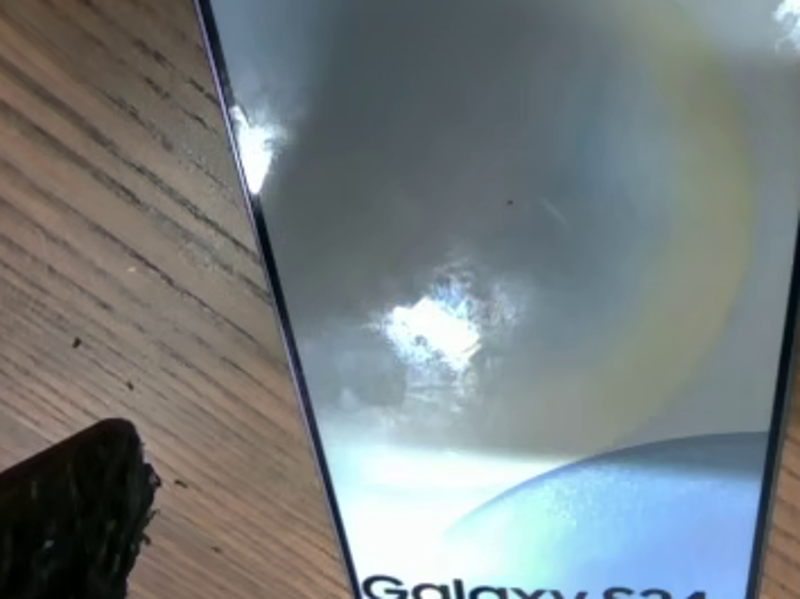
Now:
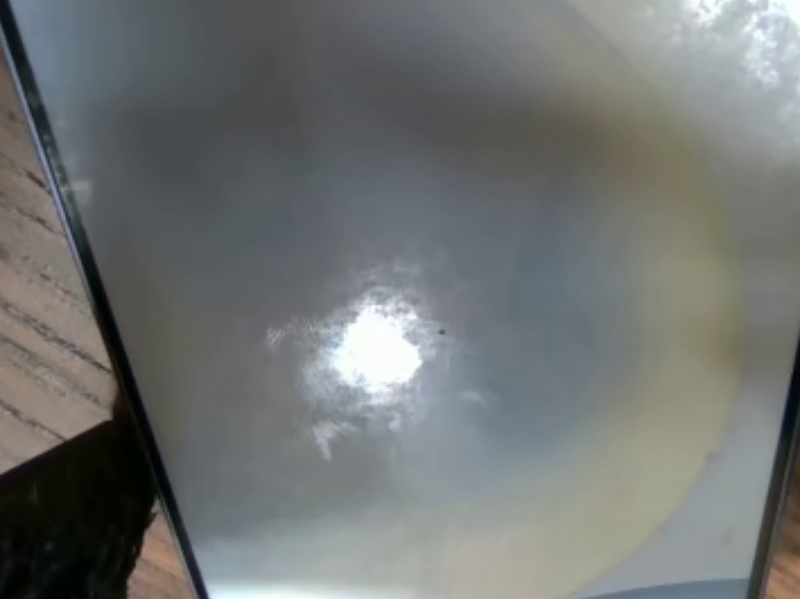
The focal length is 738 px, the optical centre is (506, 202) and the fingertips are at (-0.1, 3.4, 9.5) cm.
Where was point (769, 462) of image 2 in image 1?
[776, 327]
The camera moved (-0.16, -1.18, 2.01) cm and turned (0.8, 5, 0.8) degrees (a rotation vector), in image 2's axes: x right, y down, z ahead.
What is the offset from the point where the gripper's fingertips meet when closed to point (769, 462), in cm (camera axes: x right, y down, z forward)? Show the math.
In image 1: (776, 327)
Lens distortion: small
Corrected for the turn = (776, 327) rotated by (-0.8, -5, -0.8) degrees = (707, 331)
Shift in y = 331 - 462 = -131 px
Pixels from centre = 331 - 202 = 129 px
Depth = (focal length * move down - pixels from centre * move ahead) / shift = (738 * (-1.18) - 129 * 2.01) / (-131) = (-870.84 - 259.29) / (-131) = -1130.13 / (-131) = 8.6 cm
Right of the camera = (x - centre x) * depth / focal length = (769 - 506) * 8.6 / 738 = 3.1 cm
Down from the camera = (y - centre y) * depth / focal length = (462 - 202) * 8.6 / 738 = 3.0 cm
From the fingertips = (right, down, depth) - fingertips = (3.1, 3.0, 8.6) - (-0.1, 3.4, 9.5) = (3.2, -0.4, -0.9) cm
Would closing now pinch that exact spot? maybe
